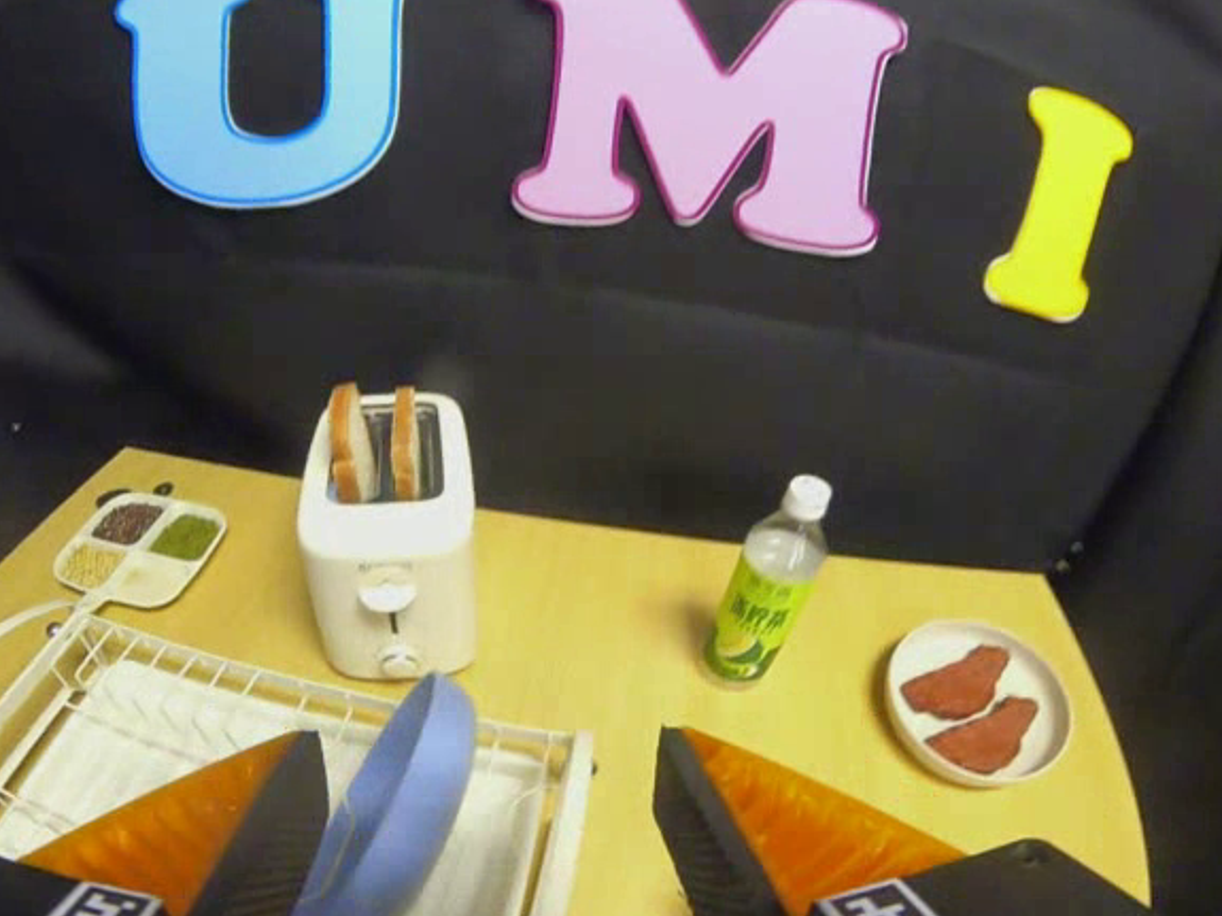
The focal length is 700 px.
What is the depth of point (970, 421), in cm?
70.6
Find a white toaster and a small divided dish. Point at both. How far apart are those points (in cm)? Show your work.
White toaster: pixel (389, 557), depth: about 45.2 cm
Small divided dish: pixel (141, 547), depth: about 64.0 cm
Difference in the image plane: about 29.9 cm
Depth difference = 64.0 - 45.2 = 18.8 cm
Total distance = sqrt(difference in the image plane^2 + depth difference^2) = sqrt(29.9^2 + 18.8^2) = 35.3 cm
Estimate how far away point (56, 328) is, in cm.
76.8
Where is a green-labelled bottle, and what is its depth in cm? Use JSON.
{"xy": [768, 589], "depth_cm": 47.5}
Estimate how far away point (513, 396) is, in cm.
75.0
